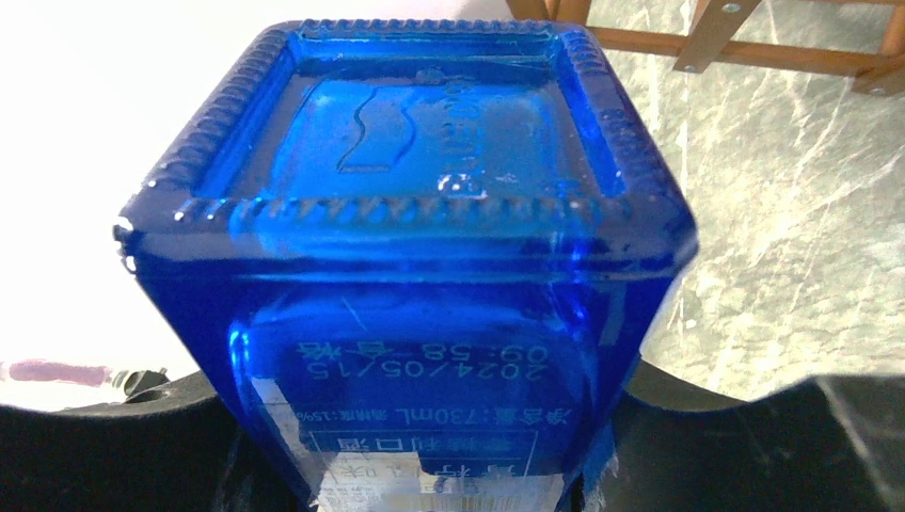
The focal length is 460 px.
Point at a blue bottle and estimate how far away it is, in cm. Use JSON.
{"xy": [403, 232], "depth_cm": 4.9}
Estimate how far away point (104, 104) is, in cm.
63.7
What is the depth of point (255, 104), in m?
0.07
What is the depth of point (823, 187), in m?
0.30
